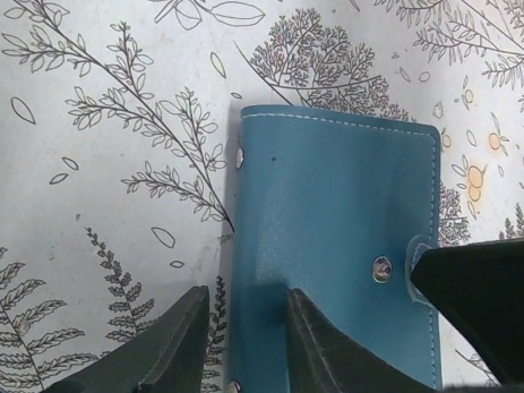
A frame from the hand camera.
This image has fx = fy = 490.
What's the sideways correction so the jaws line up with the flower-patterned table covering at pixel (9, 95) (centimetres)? left 6.2 cm
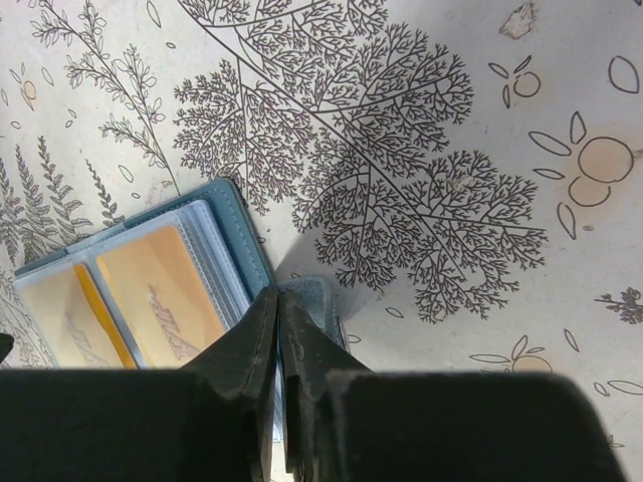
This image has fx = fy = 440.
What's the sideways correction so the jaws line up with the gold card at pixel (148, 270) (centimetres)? left 5.0 cm
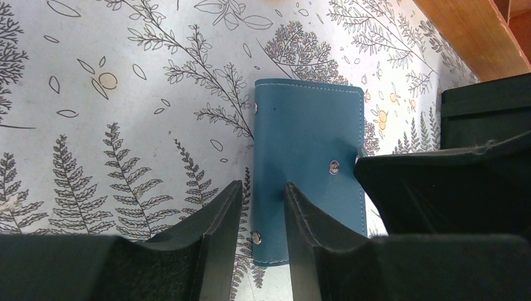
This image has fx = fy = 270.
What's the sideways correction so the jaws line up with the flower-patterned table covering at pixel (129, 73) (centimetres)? left 6.1 cm
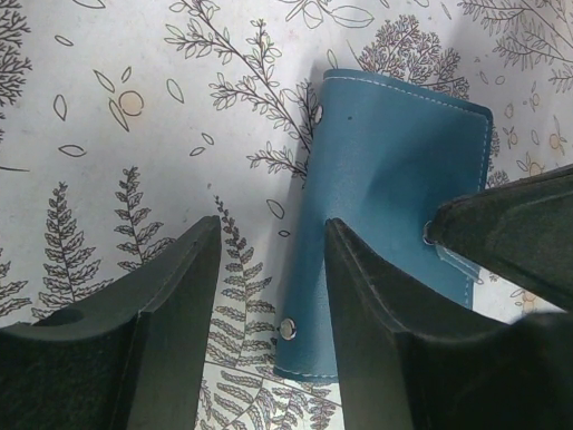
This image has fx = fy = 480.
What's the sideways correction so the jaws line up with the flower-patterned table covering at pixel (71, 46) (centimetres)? left 5.6 cm
